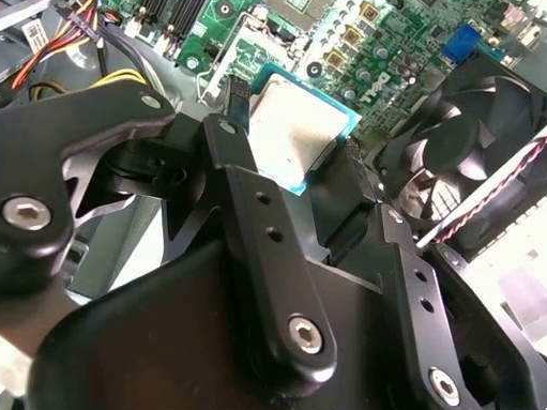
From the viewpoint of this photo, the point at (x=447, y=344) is 86mm away.
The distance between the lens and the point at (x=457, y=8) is 287mm.
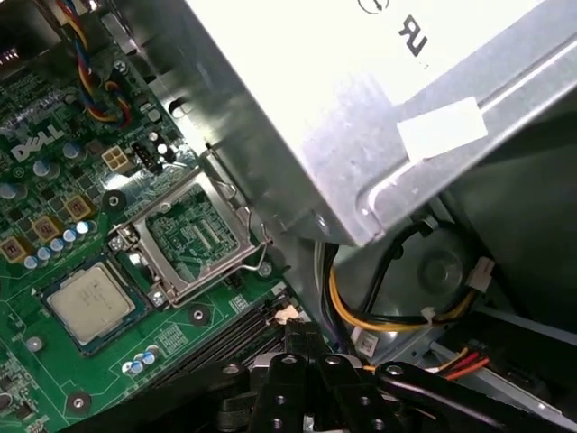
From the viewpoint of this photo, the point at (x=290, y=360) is 114mm away.
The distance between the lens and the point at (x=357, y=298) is 215mm.
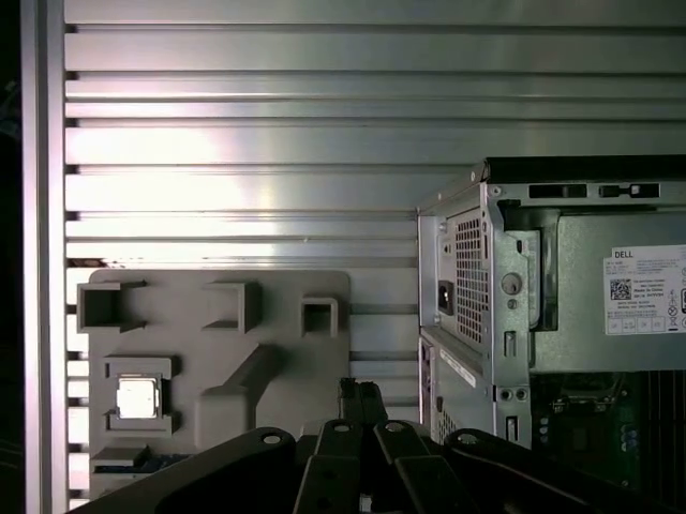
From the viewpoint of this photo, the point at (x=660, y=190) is 193mm away.
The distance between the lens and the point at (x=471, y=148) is 360mm.
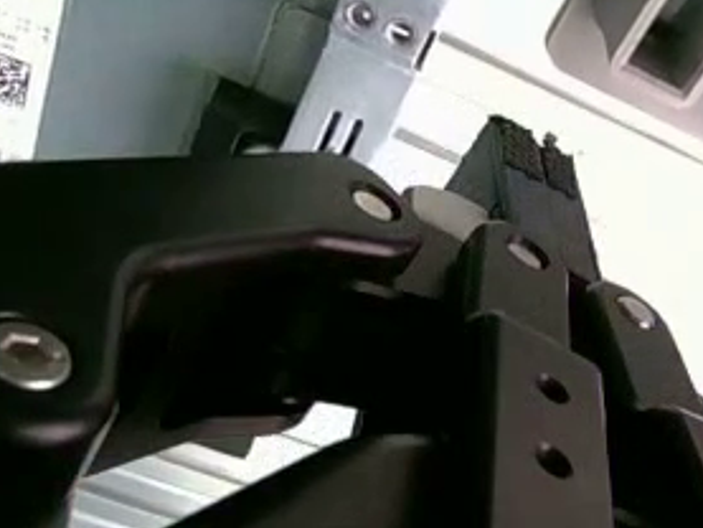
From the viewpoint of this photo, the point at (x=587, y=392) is 102mm away.
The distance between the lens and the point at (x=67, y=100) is 198mm.
